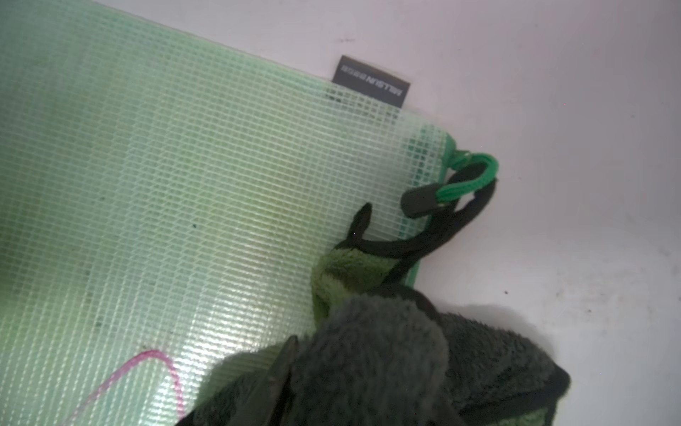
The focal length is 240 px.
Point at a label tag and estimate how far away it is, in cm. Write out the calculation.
Pixel: (360, 77)
Edge pixels: (337, 68), (406, 95)
Size in pixels = sqrt((406 - 337)^2 + (95 - 68)^2) = 74 px
Actual size ≈ 3.6 cm
Depth = focal length * actual size / size in pixels = 240 * 3.6 / 74 = 11.7 cm
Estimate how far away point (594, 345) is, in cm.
12.1
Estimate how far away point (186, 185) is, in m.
0.111
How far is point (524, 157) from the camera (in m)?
0.120
